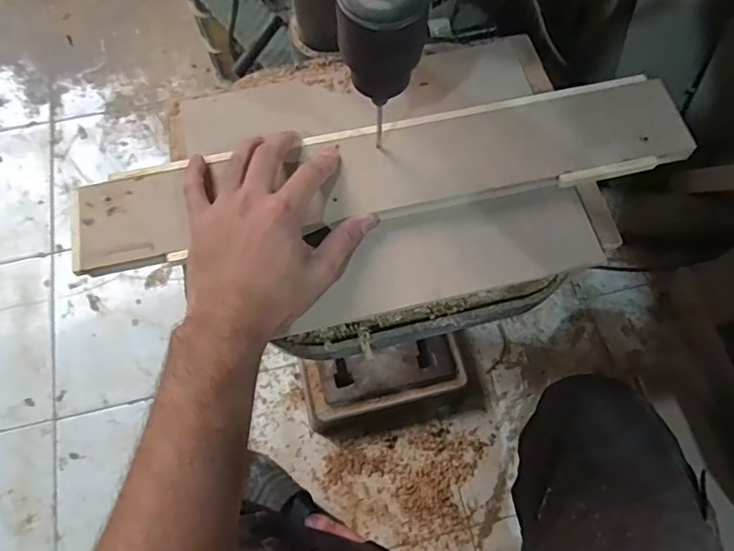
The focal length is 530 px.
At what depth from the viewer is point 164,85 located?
1124 millimetres

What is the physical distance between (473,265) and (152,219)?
0.23 m

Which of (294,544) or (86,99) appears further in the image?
(86,99)

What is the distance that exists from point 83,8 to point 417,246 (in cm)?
122.6

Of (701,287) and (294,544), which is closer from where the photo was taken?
(294,544)

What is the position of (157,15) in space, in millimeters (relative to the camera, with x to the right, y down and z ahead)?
(-470, -581, 1193)

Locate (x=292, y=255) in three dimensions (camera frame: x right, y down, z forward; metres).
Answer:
(-0.047, -0.013, 0.335)

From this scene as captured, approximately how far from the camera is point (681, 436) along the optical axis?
2.423 ft

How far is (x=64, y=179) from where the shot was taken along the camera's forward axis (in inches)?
41.03

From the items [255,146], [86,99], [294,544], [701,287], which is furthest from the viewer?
[86,99]

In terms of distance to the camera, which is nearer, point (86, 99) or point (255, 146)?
point (255, 146)

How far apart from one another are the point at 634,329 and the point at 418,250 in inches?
27.08

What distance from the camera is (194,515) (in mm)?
266

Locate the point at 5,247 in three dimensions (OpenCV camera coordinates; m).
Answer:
(-0.667, -0.052, 0.983)

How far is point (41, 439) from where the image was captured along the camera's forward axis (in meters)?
0.85

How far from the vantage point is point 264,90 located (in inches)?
17.24

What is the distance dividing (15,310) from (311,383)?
0.55m

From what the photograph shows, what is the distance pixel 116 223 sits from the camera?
0.38m

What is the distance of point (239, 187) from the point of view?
0.35 meters

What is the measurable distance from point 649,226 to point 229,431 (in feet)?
2.82

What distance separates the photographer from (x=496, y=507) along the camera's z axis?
802mm

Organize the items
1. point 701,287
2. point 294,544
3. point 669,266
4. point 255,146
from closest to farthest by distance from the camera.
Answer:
point 255,146 → point 294,544 → point 701,287 → point 669,266

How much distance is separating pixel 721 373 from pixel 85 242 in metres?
0.86
